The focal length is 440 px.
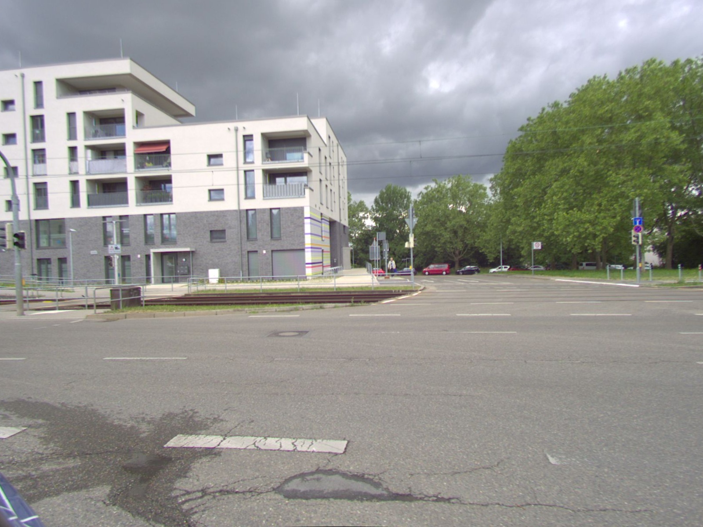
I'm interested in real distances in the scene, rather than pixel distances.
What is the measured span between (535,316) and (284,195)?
27386 mm

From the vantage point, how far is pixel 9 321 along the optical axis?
42.5 feet

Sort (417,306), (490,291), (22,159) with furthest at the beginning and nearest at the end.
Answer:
(22,159), (490,291), (417,306)

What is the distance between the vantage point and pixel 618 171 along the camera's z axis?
116 ft

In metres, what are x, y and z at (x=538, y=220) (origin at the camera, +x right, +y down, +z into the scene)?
(16.53, -3.67, 39.20)

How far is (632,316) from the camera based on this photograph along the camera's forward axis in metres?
10.9

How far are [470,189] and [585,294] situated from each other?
61.4m

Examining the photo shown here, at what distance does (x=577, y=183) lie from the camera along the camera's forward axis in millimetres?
43996

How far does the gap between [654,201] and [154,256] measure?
40.7 metres

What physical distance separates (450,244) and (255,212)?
46311mm

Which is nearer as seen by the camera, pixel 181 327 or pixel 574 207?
pixel 181 327

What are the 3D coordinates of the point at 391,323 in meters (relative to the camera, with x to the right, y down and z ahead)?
(0.94, 1.39, 10.38)

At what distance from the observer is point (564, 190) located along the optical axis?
3742 centimetres

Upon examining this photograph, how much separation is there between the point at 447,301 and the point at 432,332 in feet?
26.9

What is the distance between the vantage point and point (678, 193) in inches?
1600

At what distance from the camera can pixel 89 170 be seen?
37472 mm

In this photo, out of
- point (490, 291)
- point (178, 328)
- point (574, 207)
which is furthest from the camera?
point (574, 207)

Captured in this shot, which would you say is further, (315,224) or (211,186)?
(315,224)

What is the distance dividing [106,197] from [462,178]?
58.0 m

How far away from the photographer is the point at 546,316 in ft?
36.8

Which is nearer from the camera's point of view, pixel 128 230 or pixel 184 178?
pixel 184 178

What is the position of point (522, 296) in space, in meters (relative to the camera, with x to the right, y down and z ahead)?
(6.79, 1.29, 17.60)

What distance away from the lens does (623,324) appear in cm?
951
